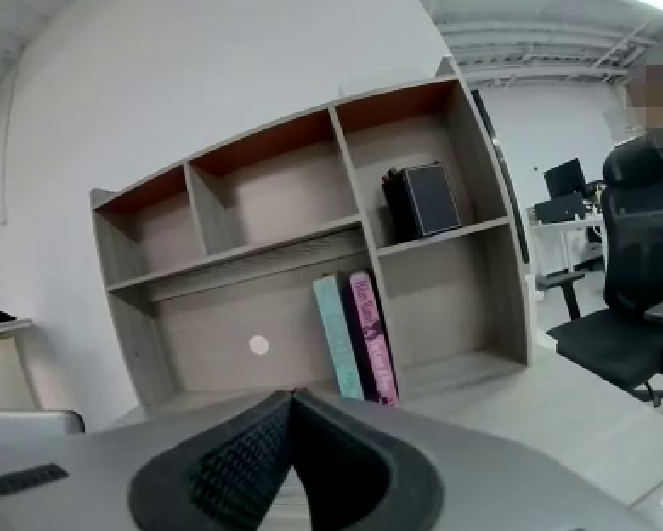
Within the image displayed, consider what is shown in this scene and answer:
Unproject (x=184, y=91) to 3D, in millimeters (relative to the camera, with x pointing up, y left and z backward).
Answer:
(497, 397, -569)

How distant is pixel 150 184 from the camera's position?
1.574 ft

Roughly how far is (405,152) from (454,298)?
33.9cm

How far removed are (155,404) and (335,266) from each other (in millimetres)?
590

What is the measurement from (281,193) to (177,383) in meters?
0.606

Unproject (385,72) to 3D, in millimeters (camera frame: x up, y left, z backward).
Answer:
(456, -140, -534)

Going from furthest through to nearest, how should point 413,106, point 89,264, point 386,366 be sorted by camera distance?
point 89,264 > point 413,106 > point 386,366

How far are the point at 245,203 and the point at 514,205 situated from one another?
3.466 m

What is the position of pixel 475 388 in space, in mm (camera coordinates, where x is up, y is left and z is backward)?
(-214, -258, -411)

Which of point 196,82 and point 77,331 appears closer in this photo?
point 196,82

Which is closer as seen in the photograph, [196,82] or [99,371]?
[196,82]

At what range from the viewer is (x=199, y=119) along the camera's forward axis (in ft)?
1.869

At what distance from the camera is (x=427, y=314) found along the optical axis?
1.848 feet

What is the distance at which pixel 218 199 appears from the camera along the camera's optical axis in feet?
1.821

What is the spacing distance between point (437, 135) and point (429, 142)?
2.7cm

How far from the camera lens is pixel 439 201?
0.424 m

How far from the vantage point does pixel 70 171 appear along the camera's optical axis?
61.4cm

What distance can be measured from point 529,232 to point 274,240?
3.599 metres

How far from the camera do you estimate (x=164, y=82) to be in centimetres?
57.1

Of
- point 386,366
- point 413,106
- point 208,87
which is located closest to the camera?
point 386,366

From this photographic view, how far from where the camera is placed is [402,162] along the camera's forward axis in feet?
1.794

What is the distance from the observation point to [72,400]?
66.0 centimetres

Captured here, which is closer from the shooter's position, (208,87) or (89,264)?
(208,87)
